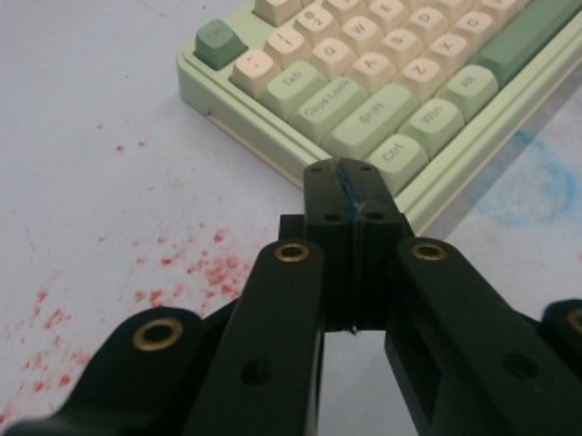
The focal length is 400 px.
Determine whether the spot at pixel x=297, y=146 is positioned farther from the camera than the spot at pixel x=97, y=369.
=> Yes.
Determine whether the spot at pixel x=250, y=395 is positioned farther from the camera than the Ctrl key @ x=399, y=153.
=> No.
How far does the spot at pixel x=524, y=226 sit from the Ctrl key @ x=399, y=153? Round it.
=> 6 cm.
